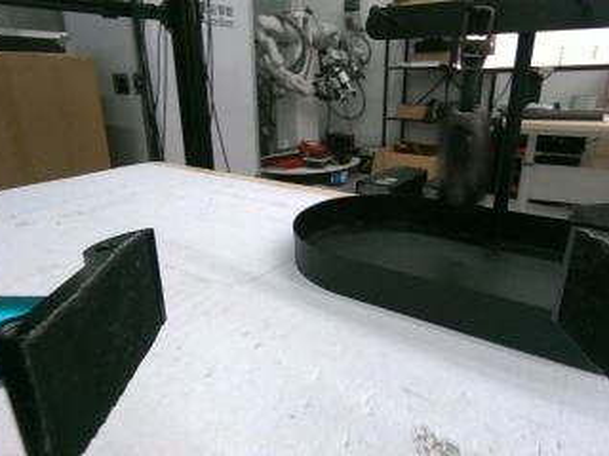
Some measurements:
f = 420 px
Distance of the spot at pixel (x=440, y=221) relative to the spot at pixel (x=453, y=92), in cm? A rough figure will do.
about 312 centimeters
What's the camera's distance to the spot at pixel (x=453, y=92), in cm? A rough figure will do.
about 314 centimeters
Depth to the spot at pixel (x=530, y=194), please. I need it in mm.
about 1717 millimeters
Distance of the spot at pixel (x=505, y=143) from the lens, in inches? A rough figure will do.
about 13 inches
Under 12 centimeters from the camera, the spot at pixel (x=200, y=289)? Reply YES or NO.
NO
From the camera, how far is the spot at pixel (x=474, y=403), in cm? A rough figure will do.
about 19 centimeters
